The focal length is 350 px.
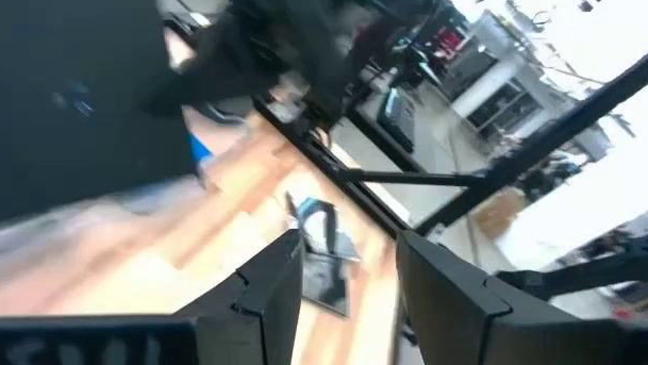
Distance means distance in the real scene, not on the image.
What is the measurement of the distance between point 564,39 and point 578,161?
53.70 inches

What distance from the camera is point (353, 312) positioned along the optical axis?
0.572 meters

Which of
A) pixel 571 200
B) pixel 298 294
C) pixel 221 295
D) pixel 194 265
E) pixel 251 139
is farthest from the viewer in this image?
pixel 571 200

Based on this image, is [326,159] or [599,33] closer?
[326,159]

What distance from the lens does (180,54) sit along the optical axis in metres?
0.711

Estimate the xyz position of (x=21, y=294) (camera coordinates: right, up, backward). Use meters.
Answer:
(-0.255, -0.094, -0.284)

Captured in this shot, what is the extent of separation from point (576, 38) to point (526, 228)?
211.2 centimetres

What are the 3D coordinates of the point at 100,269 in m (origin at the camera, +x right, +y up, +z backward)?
(-0.226, -0.088, -0.342)

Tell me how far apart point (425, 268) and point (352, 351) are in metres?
0.485

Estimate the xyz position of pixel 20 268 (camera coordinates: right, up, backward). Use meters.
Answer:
(-0.265, -0.075, -0.294)

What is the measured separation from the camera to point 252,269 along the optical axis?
76 millimetres

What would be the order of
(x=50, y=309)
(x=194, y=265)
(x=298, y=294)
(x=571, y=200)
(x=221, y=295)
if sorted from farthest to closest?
(x=571, y=200) > (x=194, y=265) > (x=50, y=309) > (x=298, y=294) > (x=221, y=295)

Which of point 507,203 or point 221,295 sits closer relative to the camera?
point 221,295

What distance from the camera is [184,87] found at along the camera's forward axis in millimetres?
236

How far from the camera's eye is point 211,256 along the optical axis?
0.454m

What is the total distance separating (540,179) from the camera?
146.10 inches

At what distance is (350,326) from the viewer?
0.542 metres

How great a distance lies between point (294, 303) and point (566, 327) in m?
0.060

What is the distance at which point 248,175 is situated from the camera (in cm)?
63.2

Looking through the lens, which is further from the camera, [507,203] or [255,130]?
[507,203]

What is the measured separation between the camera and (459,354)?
69 millimetres

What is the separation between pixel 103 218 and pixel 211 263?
0.137 m

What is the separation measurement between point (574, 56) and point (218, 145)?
4.507 meters
